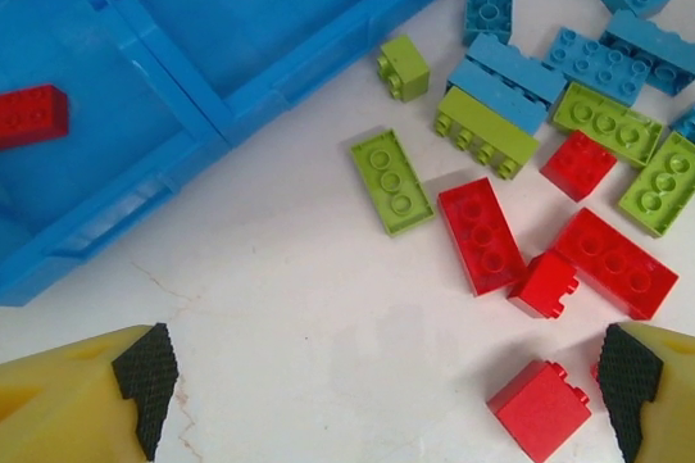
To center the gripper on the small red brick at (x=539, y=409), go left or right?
right

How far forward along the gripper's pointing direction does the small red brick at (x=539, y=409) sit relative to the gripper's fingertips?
10.8 centimeters

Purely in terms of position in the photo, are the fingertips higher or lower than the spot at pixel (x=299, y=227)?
lower

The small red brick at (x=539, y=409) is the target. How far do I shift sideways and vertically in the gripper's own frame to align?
right by 8.2 centimeters, then down by 15.3 centimeters

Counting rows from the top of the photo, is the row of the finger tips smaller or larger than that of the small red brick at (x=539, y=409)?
smaller

